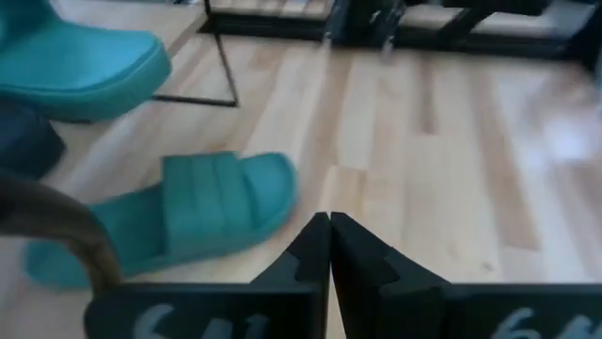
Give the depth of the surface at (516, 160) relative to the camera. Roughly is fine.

About 370 millimetres

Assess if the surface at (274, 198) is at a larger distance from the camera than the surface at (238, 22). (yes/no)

No

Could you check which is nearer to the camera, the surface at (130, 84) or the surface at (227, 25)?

The surface at (130, 84)

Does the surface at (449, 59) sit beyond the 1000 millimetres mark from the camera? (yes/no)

No

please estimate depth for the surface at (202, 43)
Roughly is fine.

About 583 millimetres

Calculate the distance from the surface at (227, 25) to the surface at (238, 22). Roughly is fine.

About 24 millimetres

